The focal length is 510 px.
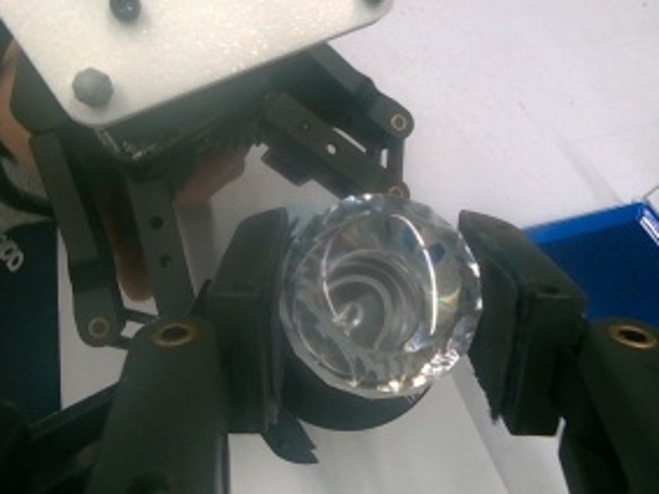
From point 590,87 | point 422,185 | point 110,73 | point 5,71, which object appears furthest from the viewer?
point 590,87

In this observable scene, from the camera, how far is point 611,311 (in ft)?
0.687

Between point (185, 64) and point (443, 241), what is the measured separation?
51 millimetres

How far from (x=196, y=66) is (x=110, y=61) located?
13 millimetres

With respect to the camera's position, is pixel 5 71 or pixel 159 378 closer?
pixel 159 378

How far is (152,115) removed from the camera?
11.8 centimetres

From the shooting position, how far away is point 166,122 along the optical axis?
0.120 meters

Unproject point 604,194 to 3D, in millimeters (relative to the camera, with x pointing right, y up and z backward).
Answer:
(144, 28, -264)

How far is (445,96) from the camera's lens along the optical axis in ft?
0.991

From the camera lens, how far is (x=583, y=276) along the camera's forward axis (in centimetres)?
21.8

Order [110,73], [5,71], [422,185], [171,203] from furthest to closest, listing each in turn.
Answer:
[422,185] > [5,71] > [171,203] > [110,73]

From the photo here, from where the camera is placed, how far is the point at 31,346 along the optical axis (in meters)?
0.250

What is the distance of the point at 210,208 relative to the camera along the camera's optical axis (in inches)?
9.83

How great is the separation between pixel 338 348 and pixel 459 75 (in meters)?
0.275

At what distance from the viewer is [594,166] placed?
0.899ft

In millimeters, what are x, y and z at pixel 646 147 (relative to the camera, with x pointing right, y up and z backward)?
(180, 56, -284)

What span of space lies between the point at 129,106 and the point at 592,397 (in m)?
0.078

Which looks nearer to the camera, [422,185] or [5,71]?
[5,71]

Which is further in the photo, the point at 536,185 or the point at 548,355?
the point at 536,185

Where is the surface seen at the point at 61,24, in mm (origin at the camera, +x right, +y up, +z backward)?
(-39, 33, -73)

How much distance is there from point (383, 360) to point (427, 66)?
277mm

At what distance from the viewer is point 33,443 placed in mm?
62
